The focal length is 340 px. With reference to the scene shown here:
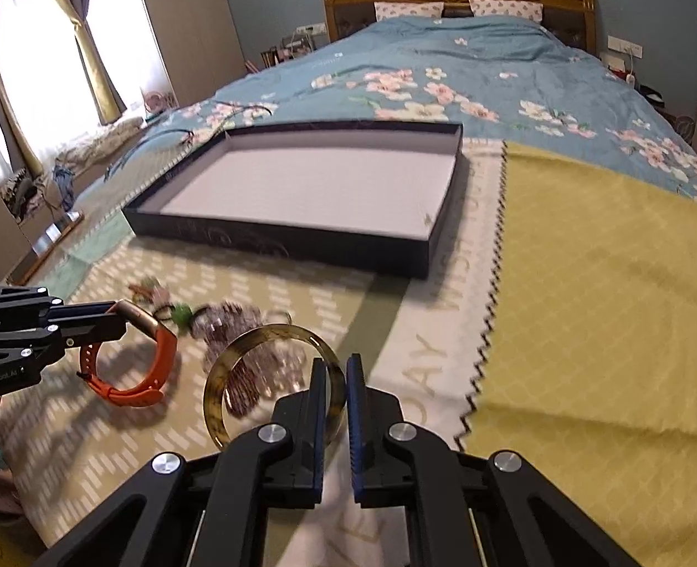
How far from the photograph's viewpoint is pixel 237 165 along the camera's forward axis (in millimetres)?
367

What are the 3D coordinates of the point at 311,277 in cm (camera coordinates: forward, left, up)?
(21.7, 2.3, 0.4)

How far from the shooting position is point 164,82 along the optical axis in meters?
1.947

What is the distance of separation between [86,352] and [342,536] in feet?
0.594

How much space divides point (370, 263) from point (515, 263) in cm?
9.3

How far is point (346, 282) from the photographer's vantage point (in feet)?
0.686

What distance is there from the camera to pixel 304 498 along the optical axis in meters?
0.060

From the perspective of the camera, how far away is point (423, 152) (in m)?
0.316

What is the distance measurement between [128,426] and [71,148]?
95.68 inches

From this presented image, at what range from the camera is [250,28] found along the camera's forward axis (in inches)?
86.52

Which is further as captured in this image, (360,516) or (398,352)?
(398,352)

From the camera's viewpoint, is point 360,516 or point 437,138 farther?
point 437,138

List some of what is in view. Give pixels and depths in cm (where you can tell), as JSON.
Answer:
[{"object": "wide bed", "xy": [609, 244], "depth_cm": 19.3}, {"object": "amber translucent bangle", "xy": [271, 383]}, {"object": "blue floral quilt", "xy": [441, 66], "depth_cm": 82.8}, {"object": "window", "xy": [37, 45]}]

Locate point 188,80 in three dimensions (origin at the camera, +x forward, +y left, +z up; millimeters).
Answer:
(2067, 1209, 1569)

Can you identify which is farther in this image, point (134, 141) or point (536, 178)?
point (134, 141)

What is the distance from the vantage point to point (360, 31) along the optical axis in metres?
1.605

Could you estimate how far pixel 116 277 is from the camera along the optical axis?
0.838 ft

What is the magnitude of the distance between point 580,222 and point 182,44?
9.211 feet
